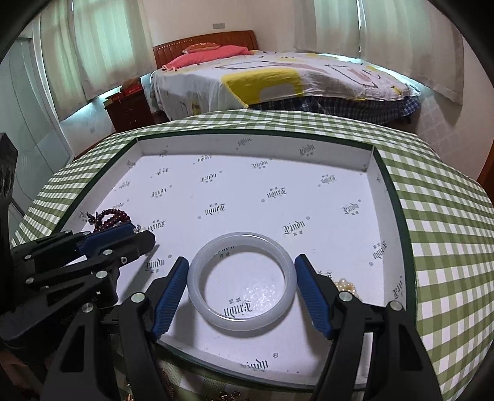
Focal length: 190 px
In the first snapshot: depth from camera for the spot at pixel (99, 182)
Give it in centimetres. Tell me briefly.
Maybe 20.3 cm.
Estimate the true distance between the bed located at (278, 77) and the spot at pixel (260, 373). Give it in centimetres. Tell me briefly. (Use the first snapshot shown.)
About 52.7 cm apart.
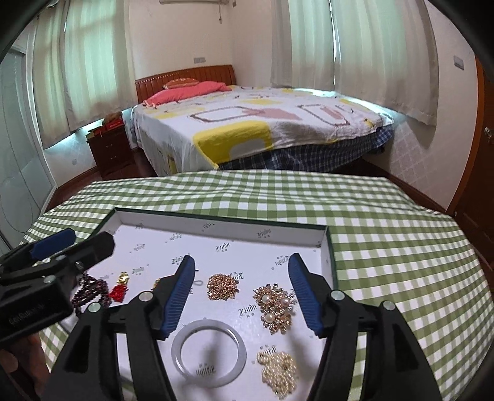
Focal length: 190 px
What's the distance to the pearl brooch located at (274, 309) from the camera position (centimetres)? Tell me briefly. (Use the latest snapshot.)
16.2 cm, roughly.
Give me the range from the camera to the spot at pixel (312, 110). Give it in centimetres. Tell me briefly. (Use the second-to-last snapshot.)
45.3 cm, roughly.
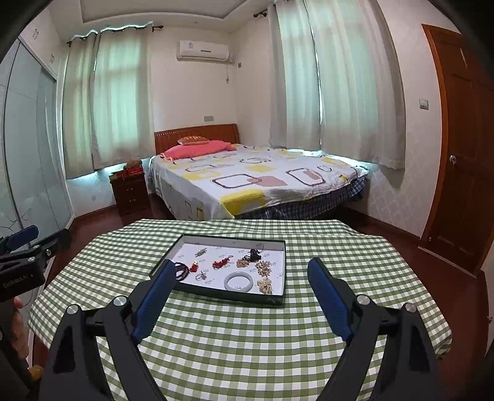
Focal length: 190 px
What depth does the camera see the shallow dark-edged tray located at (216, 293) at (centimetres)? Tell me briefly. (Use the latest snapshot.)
The camera is 38.7 cm from the shallow dark-edged tray located at (216, 293).
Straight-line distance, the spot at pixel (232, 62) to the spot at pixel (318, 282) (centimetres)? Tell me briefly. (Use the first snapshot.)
They're about 84.8 cm apart.
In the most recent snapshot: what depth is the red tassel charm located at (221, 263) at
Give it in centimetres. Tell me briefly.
Maybe 50.5 cm.
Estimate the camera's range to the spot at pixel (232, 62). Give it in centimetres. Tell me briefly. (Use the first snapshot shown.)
The spot at pixel (232, 62) sits about 61.1 cm away.
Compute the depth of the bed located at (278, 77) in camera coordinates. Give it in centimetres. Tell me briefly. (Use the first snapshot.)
37.5 cm.
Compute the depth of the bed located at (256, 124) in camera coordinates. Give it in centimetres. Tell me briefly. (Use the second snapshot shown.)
The depth is 47.1 cm.
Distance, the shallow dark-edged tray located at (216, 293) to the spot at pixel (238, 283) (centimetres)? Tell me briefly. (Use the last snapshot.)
Around 7.2 cm.
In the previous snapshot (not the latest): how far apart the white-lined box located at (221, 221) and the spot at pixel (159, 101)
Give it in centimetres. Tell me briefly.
roughly 189.9 cm
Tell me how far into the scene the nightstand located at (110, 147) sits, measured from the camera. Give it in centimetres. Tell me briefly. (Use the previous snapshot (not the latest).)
Maybe 159.6 cm.
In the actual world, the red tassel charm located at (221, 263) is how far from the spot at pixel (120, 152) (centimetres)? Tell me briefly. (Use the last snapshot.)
roughly 239.9 cm
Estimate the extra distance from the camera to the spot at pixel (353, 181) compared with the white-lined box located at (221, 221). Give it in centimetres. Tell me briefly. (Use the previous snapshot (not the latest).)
Something like 14.3 cm.
